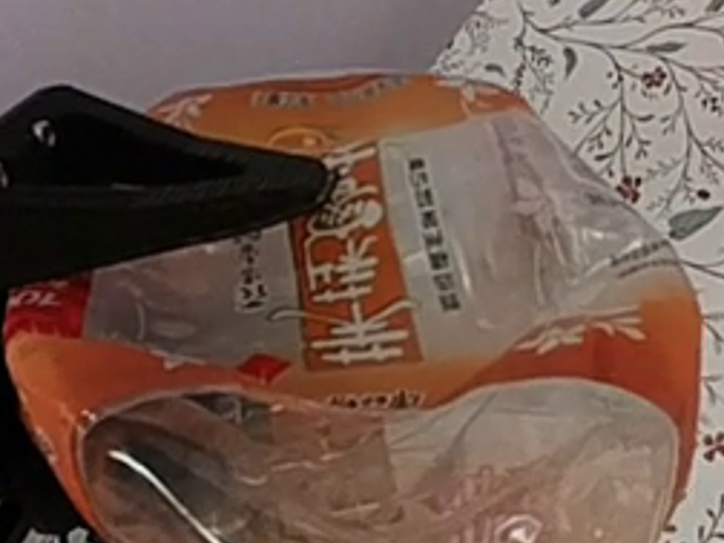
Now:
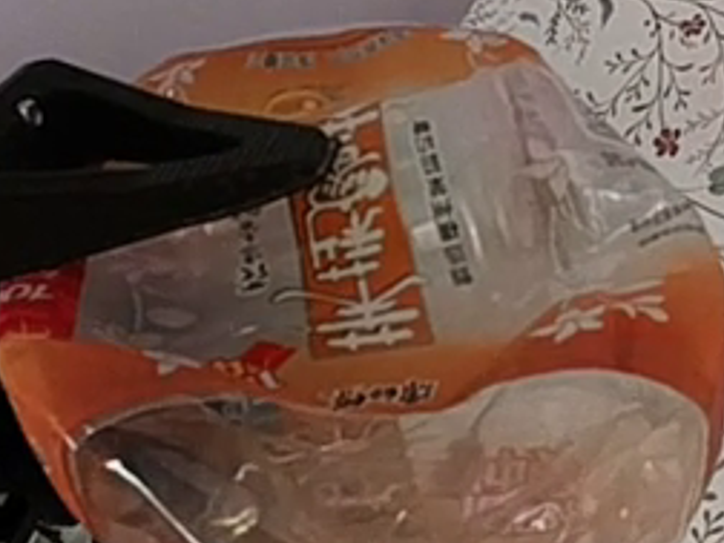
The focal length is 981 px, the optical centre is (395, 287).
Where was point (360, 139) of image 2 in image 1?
[358, 173]
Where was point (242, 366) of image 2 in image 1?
moved
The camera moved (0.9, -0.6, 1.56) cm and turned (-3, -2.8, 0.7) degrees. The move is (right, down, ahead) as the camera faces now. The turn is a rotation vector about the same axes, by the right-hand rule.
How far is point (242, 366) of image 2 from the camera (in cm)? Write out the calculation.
In image 1: it moved, so can't triangulate
Depth by eye ≈ 12.7 cm
